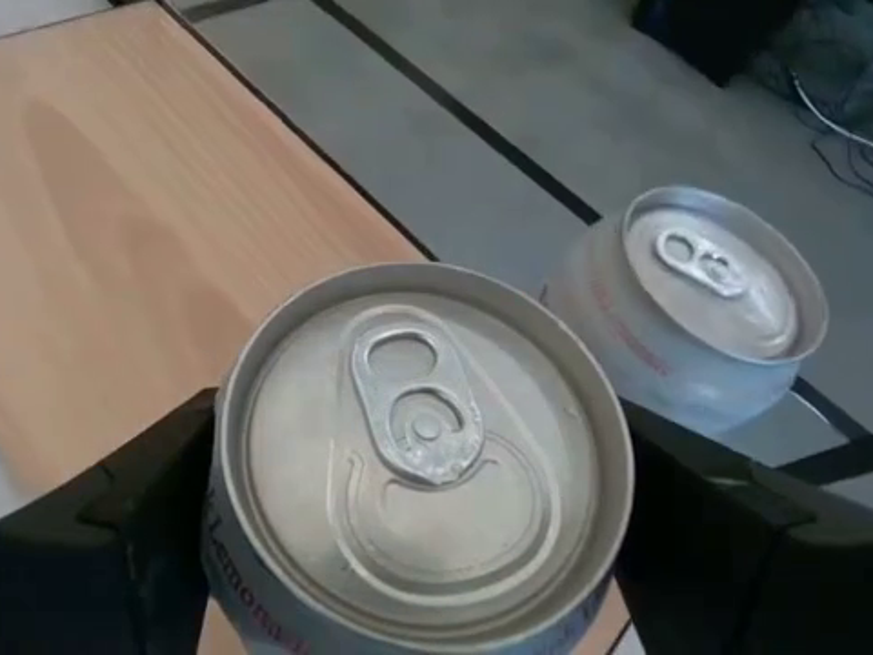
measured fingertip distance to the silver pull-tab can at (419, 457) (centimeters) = 3
